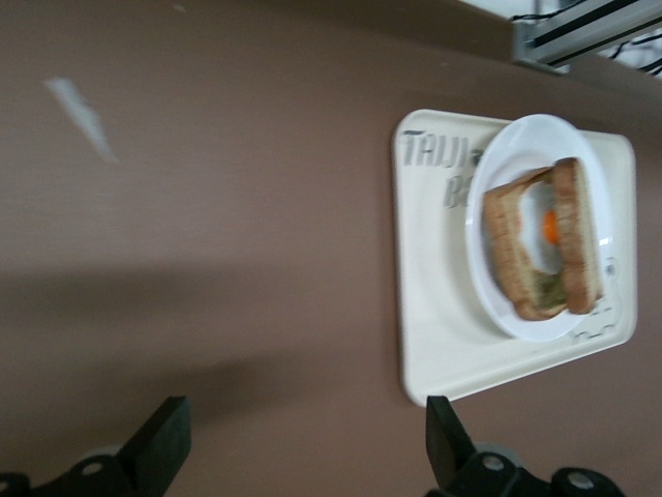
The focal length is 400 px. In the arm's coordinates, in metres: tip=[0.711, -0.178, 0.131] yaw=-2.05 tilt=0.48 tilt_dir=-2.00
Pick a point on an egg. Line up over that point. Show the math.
Egg: at (539, 237)
Spot straight below the gripper: (231, 332)
Gap right in the image ≈ 0.282 m
Gap up in the image ≈ 0.058 m
Image right, in the arm's axes = (cos(yaw), sin(yaw)) = (cos(-2.05), sin(-2.05)) = (-0.461, -0.887)
Image up, in the arm's axes = (-sin(yaw), cos(yaw)) = (0.887, -0.461)
Move = gap right × image right + gap up × image up = 0.282 × (-0.461, -0.887) + 0.058 × (0.887, -0.461) = (-0.079, -0.277) m
New position = tip + move = (0.711, -0.178) + (-0.079, -0.277) = (0.632, -0.455) m
Distance to move = √((-0.079)² + (-0.277)²) = 0.288 m
Lined up before the move (within 0.02 m)? 0.288 ≥ 0.02, so no
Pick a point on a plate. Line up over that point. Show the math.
Plate: at (536, 140)
Spot straight below the gripper: (231, 332)
Gap right in the image ≈ 0.310 m
Gap up in the image ≈ 0.156 m
Image right, in the arm's axes = (cos(yaw), sin(yaw)) = (cos(-2.05), sin(-2.05)) = (-0.461, -0.887)
Image up, in the arm's axes = (-sin(yaw), cos(yaw)) = (0.887, -0.461)
Move = gap right × image right + gap up × image up = 0.310 × (-0.461, -0.887) + 0.156 × (0.887, -0.461) = (-0.005, -0.347) m
New position = tip + move = (0.711, -0.178) + (-0.005, -0.347) = (0.706, -0.525) m
Distance to move = √((-0.005)² + (-0.347)²) = 0.347 m
Lined up before the move (within 0.02 m)? 0.347 ≥ 0.02, so no
